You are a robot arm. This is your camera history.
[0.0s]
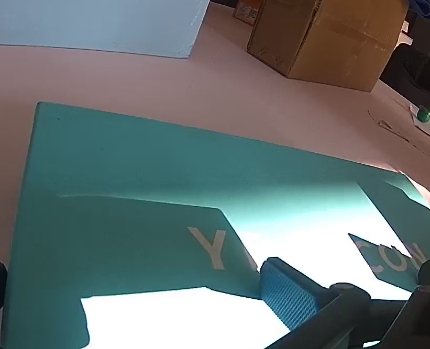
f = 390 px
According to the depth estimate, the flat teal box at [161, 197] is 171 mm from the camera.
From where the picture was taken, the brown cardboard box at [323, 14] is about 652 mm away.
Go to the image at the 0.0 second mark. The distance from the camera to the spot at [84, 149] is 177 mm.
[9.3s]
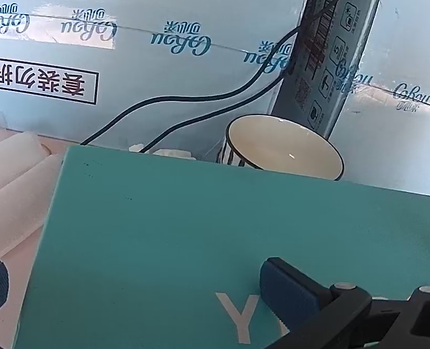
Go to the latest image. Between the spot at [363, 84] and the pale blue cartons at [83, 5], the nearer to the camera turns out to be the pale blue cartons at [83, 5].
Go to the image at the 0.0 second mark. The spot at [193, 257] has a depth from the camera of 152 mm.
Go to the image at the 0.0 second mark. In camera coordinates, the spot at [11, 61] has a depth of 365 mm.
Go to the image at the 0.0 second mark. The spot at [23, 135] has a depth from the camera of 271 mm.
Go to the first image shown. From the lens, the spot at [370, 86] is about 946 mm away.
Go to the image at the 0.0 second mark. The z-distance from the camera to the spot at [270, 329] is 139 mm.
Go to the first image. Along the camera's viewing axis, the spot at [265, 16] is 716 mm out.
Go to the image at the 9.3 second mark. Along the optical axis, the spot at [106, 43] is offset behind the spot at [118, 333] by 216 mm.
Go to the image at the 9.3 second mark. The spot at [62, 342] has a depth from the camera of 111 mm.
